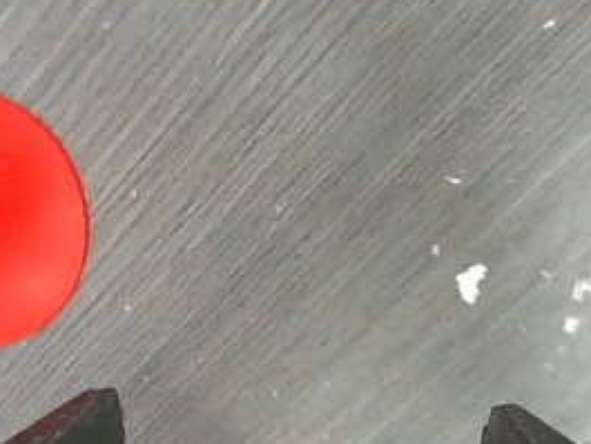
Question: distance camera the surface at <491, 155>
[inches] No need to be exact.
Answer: Roughly 9 inches from the viewpoint.

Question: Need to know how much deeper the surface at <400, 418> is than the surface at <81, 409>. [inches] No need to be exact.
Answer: 4 inches farther.

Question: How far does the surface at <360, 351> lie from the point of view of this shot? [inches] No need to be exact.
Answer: Its depth is about 9 inches.

